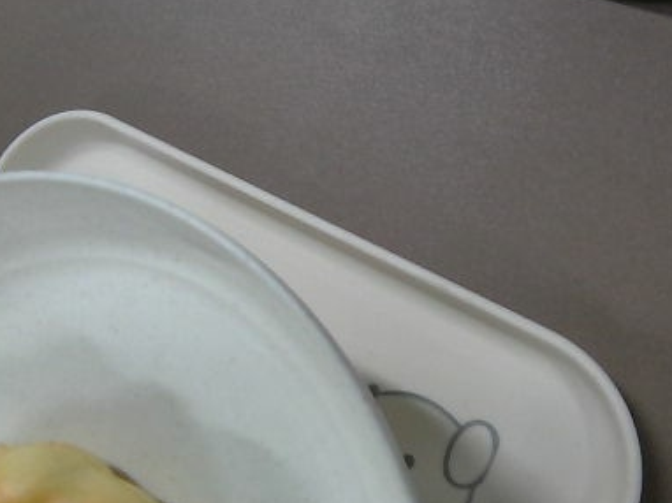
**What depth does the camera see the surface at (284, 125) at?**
Depth: 26 centimetres.

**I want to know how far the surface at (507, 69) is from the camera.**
Depth: 23 centimetres.

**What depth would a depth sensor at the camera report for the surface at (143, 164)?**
The surface at (143, 164) sits about 26 centimetres away.

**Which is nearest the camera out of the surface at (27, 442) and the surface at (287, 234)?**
Closer: the surface at (27, 442)

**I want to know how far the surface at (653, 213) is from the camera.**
Approximately 20 centimetres.

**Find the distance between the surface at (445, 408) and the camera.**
Roughly 21 centimetres from the viewpoint.

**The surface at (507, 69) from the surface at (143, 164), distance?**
Looks like 12 centimetres.

